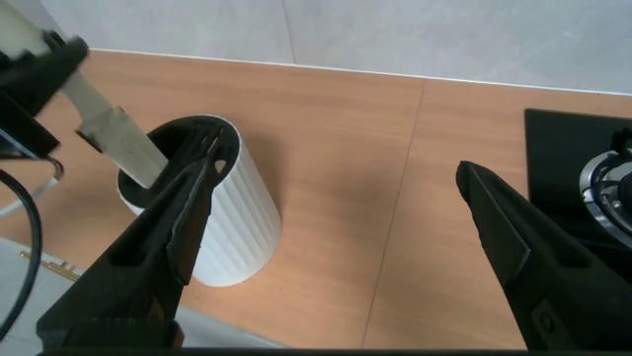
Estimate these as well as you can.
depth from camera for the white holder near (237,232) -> I'd say 39 cm.
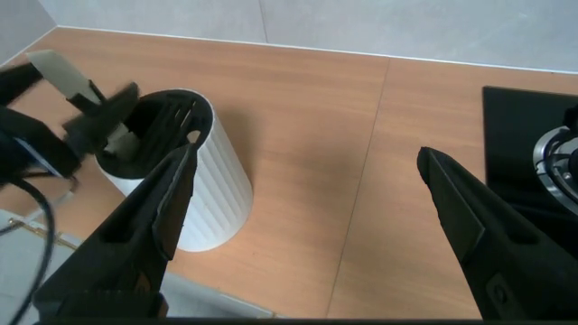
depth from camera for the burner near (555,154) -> I'd say 46 cm.
